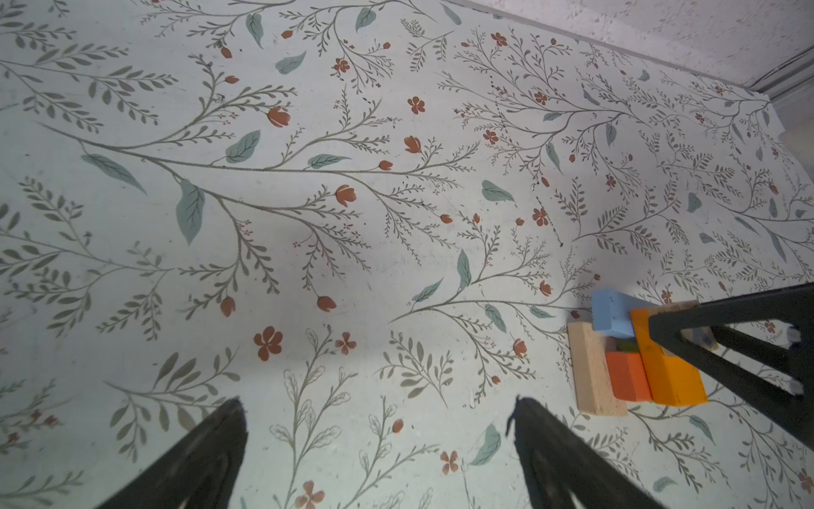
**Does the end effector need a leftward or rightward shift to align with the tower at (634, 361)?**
Right

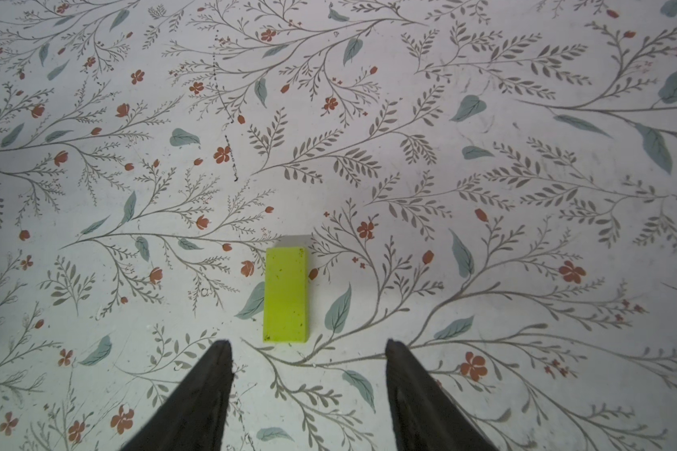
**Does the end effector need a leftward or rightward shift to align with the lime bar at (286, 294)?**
Left

